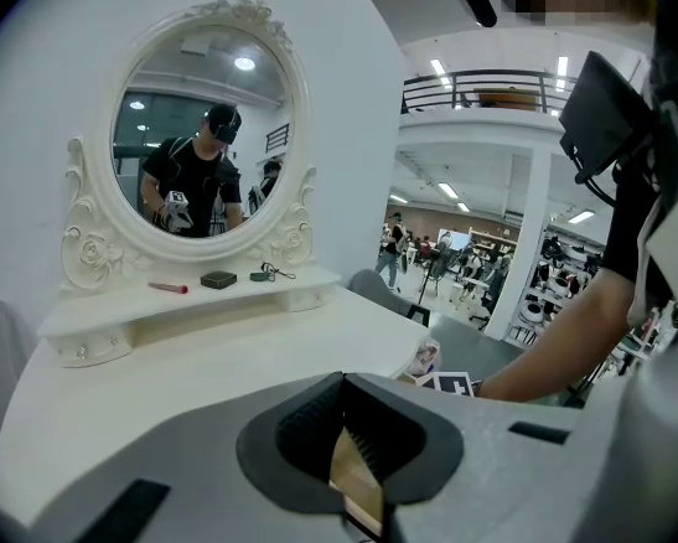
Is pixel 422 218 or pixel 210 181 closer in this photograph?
pixel 210 181

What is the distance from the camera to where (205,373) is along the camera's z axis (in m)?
0.255

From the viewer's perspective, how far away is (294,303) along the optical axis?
506 millimetres

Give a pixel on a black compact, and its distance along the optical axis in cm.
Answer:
(221, 280), 38.4 cm

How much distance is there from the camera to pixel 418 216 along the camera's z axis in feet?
16.844

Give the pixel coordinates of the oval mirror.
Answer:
(206,130)

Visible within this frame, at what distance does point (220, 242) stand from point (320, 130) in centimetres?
45.4

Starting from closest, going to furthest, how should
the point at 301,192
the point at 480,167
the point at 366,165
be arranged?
the point at 301,192 < the point at 366,165 < the point at 480,167

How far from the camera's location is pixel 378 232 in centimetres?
97.3

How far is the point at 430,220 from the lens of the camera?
4.929 meters

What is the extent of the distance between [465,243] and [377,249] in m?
4.471

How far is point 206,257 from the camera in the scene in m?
0.395

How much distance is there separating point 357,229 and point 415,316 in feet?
2.123

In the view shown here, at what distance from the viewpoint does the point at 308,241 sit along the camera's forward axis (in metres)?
0.611

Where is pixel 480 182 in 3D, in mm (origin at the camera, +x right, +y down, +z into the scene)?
(2936, -1891, 3202)

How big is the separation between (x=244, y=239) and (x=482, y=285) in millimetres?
3814

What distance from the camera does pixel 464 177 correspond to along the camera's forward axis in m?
3.330

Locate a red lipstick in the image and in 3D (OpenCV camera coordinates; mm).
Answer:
(165,286), at (-380, 29, 323)

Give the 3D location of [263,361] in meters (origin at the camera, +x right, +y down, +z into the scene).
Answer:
(-0.144, 0.170, 0.319)
